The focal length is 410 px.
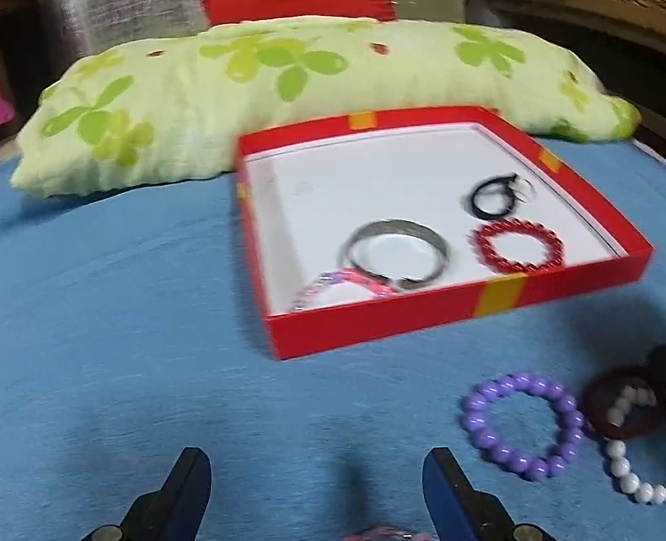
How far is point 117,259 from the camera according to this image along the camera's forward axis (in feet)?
0.972

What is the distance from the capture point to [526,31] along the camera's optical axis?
0.928 m

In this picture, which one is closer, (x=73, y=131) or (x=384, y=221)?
(x=384, y=221)

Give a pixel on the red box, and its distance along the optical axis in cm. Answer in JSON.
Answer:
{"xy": [440, 318], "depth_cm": 21.4}

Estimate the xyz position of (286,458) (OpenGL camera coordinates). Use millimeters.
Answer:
(-20, -80, -163)

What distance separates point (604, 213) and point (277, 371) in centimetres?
27.1

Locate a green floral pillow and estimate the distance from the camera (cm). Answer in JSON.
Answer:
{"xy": [246, 84], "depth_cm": 37.7}

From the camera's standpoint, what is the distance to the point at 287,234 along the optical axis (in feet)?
0.960

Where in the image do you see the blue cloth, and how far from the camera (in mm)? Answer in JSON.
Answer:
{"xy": [112, 358], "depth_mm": 214}

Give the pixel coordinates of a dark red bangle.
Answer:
[626, 402]

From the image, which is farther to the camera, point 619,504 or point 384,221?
point 384,221

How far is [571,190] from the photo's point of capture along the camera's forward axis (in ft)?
1.006

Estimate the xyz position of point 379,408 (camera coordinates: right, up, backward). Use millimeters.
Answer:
(22, -63, -180)

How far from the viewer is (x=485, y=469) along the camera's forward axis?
15.2 cm

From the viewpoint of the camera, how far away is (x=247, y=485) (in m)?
0.153

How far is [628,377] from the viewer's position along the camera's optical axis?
17.6 centimetres

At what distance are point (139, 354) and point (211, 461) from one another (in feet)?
0.287

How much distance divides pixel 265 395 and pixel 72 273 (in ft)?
0.704

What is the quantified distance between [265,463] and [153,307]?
5.37 inches

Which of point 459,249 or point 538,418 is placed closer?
point 538,418

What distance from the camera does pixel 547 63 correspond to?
0.436m
